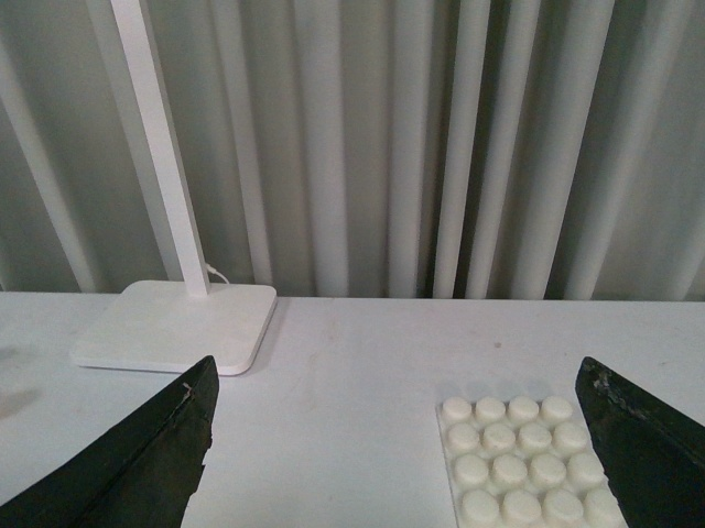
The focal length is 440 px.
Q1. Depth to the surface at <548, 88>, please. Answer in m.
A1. roughly 0.482 meters

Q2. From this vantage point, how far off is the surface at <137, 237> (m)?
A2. roughly 0.662 meters

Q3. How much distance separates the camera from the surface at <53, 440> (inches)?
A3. roughly 15.8 inches

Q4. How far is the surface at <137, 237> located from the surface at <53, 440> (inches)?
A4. roughly 13.3 inches

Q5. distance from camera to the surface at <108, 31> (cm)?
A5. roughly 48.2 centimeters

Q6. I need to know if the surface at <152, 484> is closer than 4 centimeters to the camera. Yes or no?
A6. no

